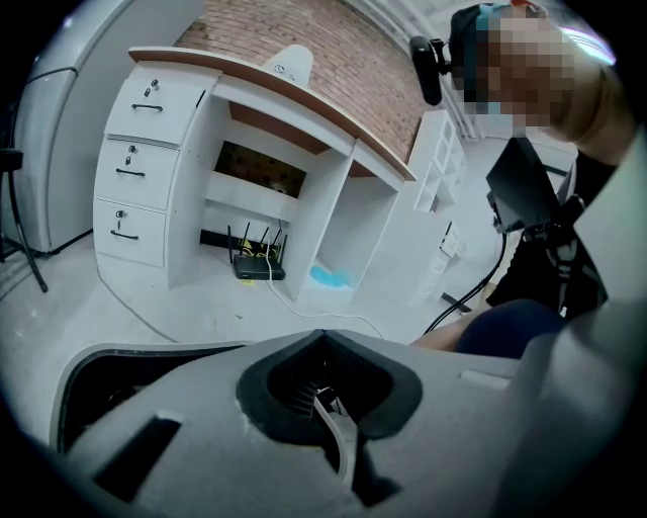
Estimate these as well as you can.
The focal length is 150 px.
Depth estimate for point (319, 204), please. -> 628 mm
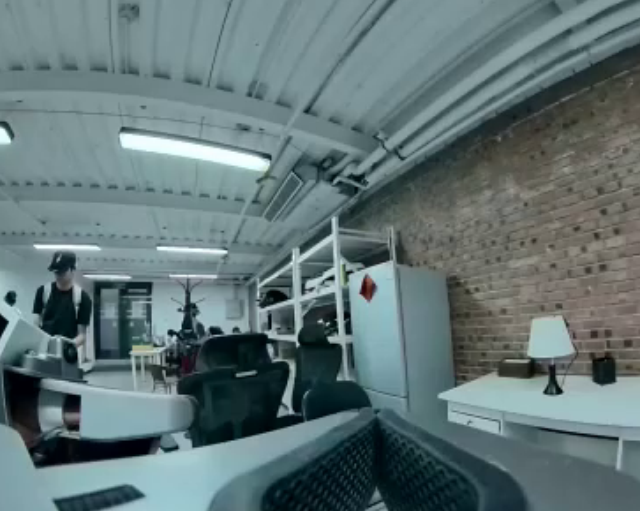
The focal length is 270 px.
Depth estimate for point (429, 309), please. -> 1635 mm
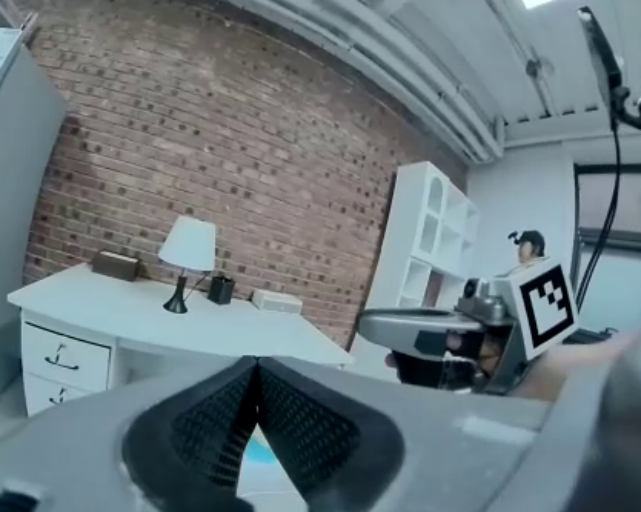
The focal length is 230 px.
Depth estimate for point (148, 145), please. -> 856 mm
